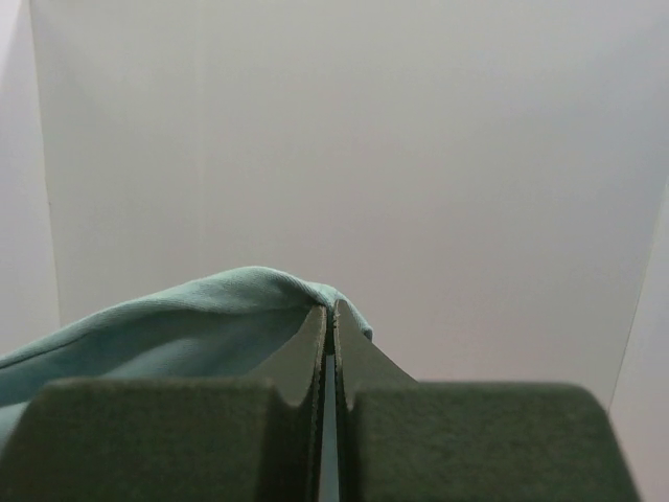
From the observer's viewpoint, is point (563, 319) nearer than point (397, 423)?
No

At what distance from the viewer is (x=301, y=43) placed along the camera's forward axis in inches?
29.07

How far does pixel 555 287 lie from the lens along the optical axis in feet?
2.266

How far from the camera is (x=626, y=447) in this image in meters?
0.629

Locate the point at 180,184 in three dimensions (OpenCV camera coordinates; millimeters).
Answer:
(-326, -150, 862)

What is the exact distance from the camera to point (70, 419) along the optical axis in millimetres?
32

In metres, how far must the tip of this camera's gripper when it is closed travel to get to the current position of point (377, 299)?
0.647

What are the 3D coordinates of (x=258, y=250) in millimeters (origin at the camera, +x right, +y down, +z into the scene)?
(-156, -10, 841)

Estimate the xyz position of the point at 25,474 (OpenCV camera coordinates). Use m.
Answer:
(-0.023, 0.016, 0.030)

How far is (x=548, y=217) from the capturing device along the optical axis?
672 millimetres

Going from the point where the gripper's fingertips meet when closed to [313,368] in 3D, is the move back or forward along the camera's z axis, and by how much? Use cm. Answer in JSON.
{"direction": "back", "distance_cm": 6.4}

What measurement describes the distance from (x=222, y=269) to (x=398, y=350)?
1.326 ft

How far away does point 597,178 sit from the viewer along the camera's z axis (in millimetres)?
639

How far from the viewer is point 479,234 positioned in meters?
0.710

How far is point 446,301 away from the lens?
2.461 feet

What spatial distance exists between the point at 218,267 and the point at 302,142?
1.047 feet

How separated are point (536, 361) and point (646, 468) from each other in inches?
8.03

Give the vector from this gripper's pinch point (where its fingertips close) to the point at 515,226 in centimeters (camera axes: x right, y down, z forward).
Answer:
(30.6, -6.8, 54.0)

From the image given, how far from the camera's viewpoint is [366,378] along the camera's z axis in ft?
0.261

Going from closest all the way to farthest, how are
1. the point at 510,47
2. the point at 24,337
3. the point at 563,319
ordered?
the point at 510,47
the point at 563,319
the point at 24,337

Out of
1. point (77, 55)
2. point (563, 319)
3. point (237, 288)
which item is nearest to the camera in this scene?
point (237, 288)

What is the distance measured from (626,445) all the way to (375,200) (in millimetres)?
560

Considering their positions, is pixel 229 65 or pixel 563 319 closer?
pixel 563 319

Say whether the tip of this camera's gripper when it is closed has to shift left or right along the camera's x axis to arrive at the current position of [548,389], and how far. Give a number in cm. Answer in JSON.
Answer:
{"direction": "right", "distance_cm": 1.9}

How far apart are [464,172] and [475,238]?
117 mm

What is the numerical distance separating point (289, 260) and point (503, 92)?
0.485m

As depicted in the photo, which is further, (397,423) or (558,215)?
(558,215)
